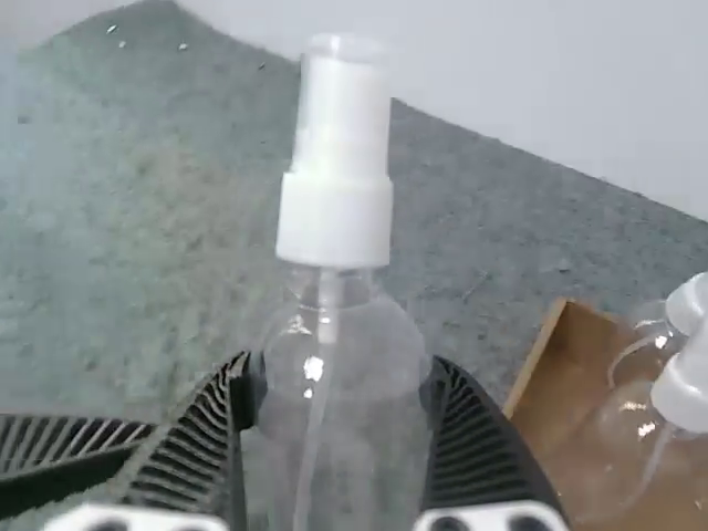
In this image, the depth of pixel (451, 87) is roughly 56 centimetres.
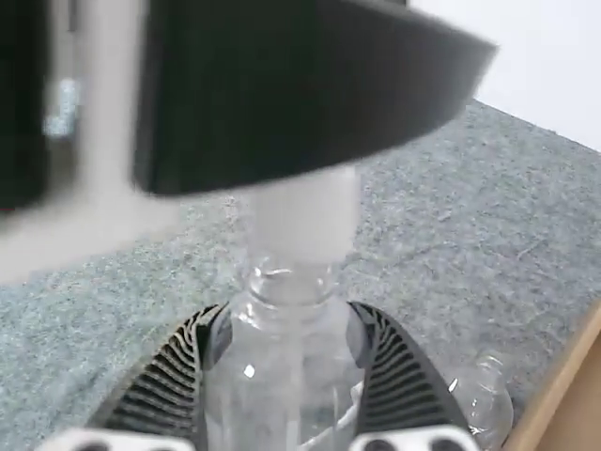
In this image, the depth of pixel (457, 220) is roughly 32 centimetres.
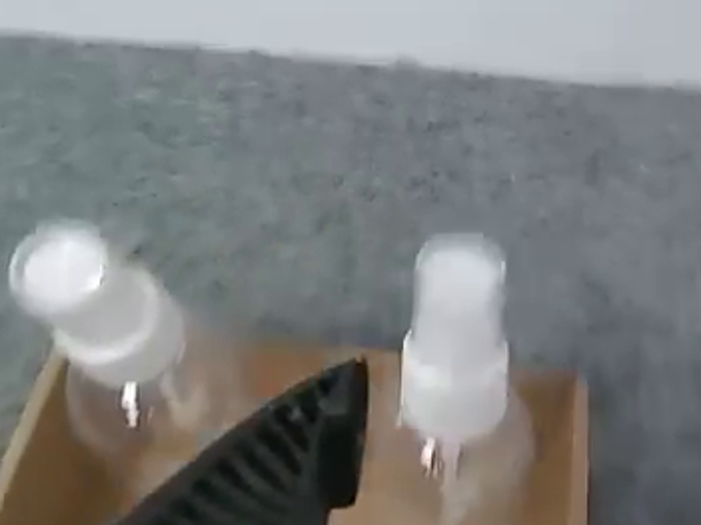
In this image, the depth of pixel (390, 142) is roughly 46 centimetres.
